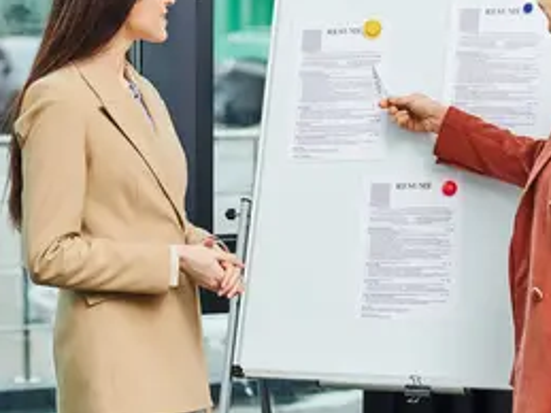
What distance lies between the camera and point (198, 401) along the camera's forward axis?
525 cm

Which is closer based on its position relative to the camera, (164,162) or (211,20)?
(164,162)

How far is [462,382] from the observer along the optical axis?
536cm

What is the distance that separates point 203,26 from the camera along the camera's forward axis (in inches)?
243

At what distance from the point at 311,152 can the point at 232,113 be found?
2.73ft

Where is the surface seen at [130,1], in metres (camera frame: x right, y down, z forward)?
(-0.25, -0.35, 5.16)

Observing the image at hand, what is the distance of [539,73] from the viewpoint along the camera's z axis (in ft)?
17.8

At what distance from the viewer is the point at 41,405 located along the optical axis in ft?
20.4

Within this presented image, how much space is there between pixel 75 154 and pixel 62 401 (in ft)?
1.48

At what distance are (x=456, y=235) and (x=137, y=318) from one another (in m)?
0.65

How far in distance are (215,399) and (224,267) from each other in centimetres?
130

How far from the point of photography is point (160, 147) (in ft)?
17.2

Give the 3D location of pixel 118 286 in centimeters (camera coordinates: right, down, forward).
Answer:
(-26, 13, 503)

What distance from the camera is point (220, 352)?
252 inches

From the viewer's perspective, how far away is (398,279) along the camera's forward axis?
5478 mm

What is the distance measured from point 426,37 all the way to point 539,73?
0.77ft

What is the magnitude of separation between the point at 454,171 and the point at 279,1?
51cm

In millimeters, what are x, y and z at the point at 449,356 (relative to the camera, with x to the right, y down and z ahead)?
(311, 267, 5388)

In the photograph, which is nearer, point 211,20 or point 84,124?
point 84,124

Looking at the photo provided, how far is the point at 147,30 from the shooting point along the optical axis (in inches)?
205
